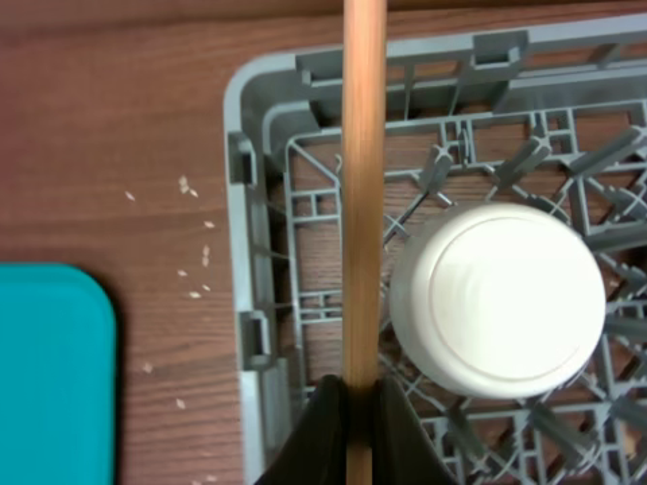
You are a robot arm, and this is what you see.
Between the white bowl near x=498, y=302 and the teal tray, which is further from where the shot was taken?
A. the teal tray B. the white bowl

A

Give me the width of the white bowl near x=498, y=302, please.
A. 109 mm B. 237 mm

A

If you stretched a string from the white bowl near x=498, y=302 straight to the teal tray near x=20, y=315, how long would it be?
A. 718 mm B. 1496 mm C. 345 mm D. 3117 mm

C

